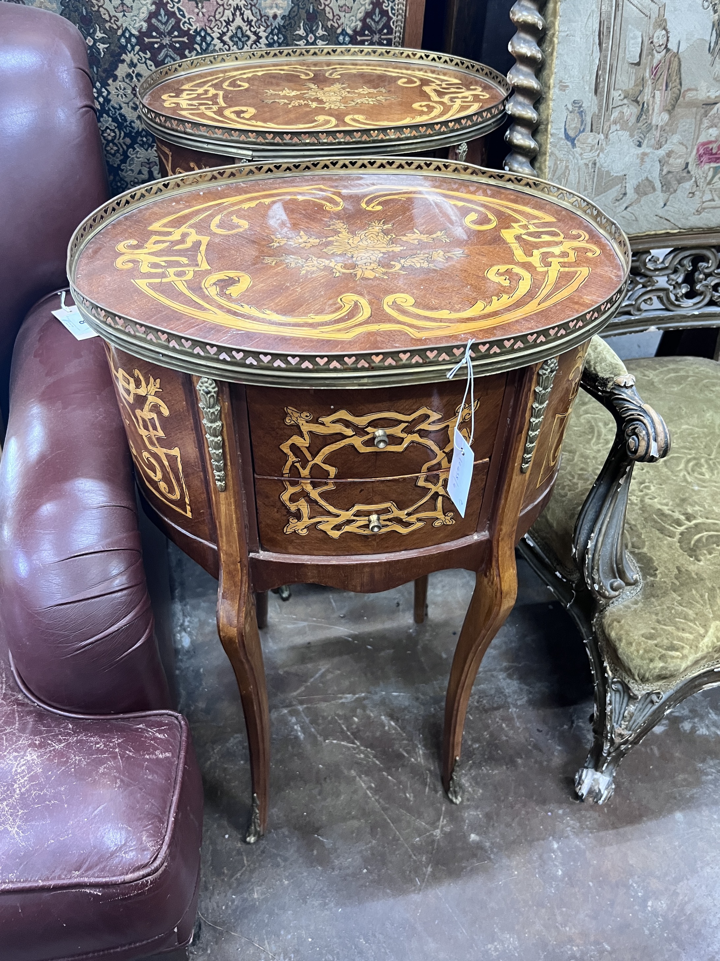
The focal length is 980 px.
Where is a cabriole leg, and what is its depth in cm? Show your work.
Pixel: (250, 690)
Opposite edges: (234, 579), (261, 836)
Size in pixels = sqrt((261 - 234)^2 + (836 - 579)^2) = 258 px
Actual size ≈ 31.5 cm
Distance = focal length * actual size / size in pixels = 980 * 31.5 / 258 = 119.7 cm
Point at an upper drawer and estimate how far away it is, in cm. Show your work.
Pixel: (368, 430)
Opposite edges: (251, 437), (498, 416)
Size in pixels = sqrt((498 - 251)^2 + (437 - 416)^2) = 248 px
Actual size ≈ 24.3 cm
Distance = focal length * actual size / size in pixels = 980 * 24.3 / 248 = 96.0 cm
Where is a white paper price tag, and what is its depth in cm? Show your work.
Pixel: (459, 440)
Opposite edges: (461, 515), (468, 340)
Size in pixels = sqrt((468 - 461)^2 + (515 - 340)^2) = 175 px
Actual size ≈ 17.5 cm
Distance = focal length * actual size / size in pixels = 980 * 17.5 / 175 = 98.0 cm
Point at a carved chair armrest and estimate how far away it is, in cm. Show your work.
Pixel: (615, 475)
Opposite edges: (603, 602), (615, 352)
Size in pixels = sqrt((615 - 603)^2 + (602 - 352)^2) = 250 px
Actual size ≈ 30.3 cm
Distance = focal length * actual size / size in pixels = 980 * 30.3 / 250 = 118.8 cm
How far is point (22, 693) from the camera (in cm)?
109.3
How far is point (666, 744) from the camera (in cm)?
151.0
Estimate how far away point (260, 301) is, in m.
0.994
